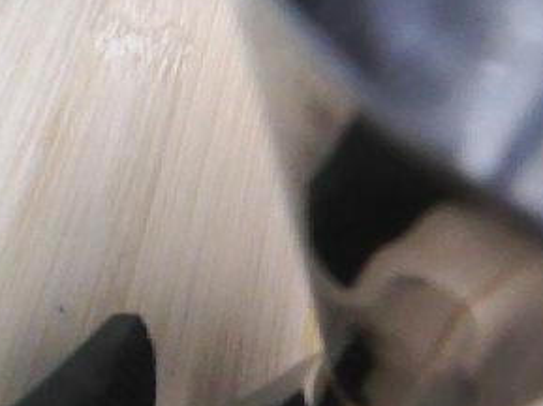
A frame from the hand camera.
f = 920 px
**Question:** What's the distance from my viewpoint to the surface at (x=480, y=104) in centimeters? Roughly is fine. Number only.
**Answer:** 10

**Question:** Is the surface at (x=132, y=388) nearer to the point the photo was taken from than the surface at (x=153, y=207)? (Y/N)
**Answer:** Y

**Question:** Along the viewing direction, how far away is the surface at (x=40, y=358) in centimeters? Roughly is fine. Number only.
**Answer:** 15

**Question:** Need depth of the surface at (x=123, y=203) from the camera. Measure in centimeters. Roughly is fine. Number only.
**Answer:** 17

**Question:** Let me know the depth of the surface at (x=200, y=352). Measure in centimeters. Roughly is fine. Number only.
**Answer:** 15

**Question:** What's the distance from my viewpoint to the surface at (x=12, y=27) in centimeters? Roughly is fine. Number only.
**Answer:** 18

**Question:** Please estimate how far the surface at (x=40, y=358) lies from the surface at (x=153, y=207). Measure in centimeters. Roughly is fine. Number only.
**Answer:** 3

